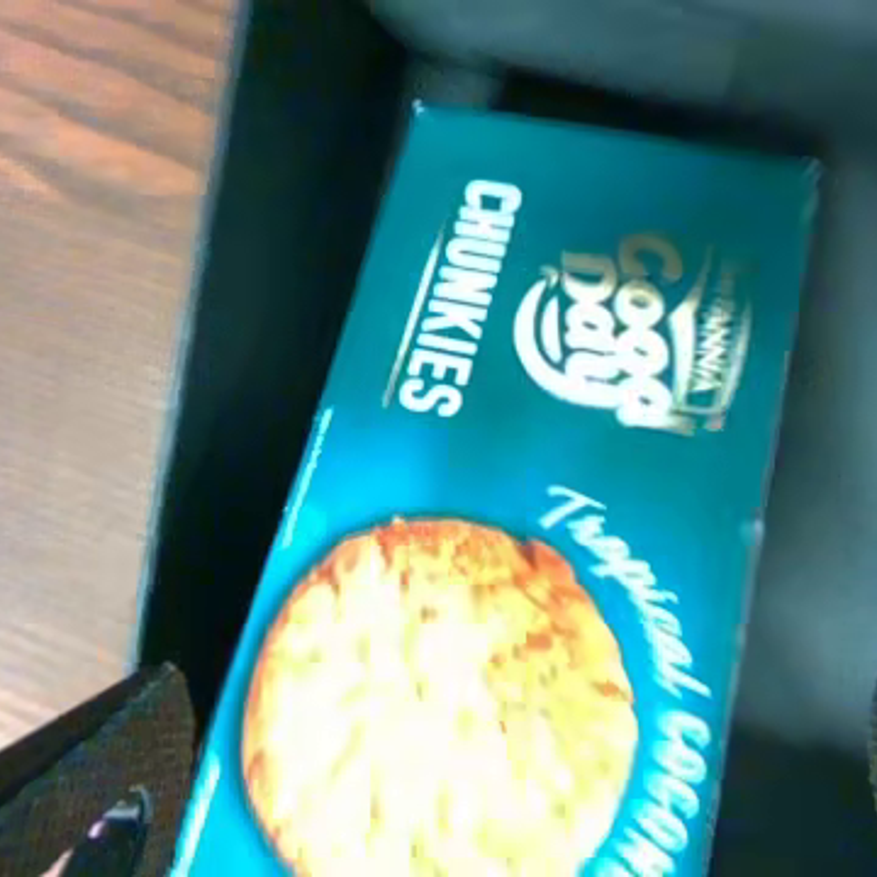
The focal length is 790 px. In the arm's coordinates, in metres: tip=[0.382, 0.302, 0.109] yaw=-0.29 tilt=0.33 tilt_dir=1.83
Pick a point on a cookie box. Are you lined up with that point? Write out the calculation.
Cookie box: pixel (527, 537)
Going straight down, the gripper lands at: (553, 627)
Error right in the image ≈ -0.006 m
Error up in the image ≈ 0.013 m
Image right, in the arm's axes = (cos(yaw), sin(yaw)) = (cos(-0.29), sin(-0.29)) = (0.958, -0.286)
Image up, in the arm's axes = (-sin(yaw), cos(yaw)) = (0.286, 0.958)
Move = error right × image right + error up × image up = -0.006 × (0.958, -0.286) + 0.013 × (0.286, 0.958) = (-0.002, 0.014) m
New position = tip + move = (0.382, 0.302) + (-0.002, 0.014) = (0.380, 0.316) m
Length of the move = √((-0.002)² + 0.014²) = 0.014 m
Lined up (within 0.02 m)? 0.014 < 0.02, so yes
